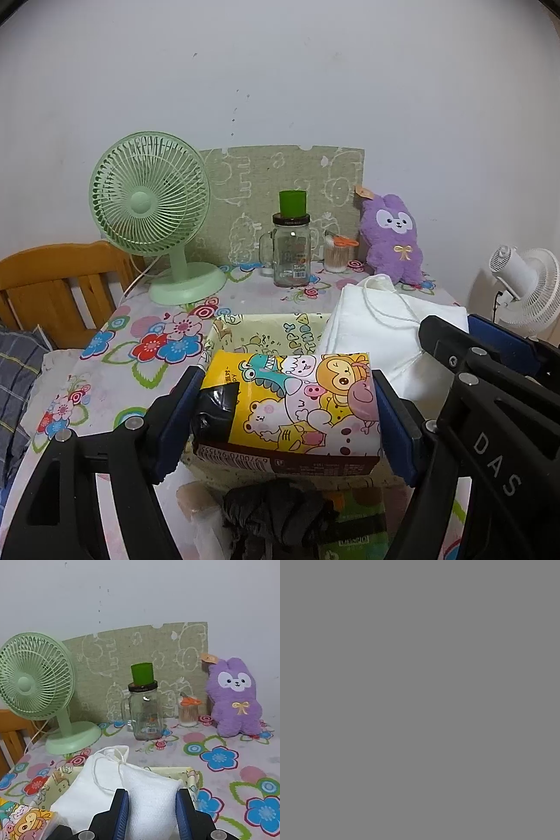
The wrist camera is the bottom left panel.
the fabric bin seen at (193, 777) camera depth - 22.6 cm
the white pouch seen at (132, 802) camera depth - 11.4 cm
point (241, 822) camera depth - 24.5 cm
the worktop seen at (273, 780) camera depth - 31.0 cm
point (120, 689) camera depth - 64.5 cm
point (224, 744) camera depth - 45.6 cm
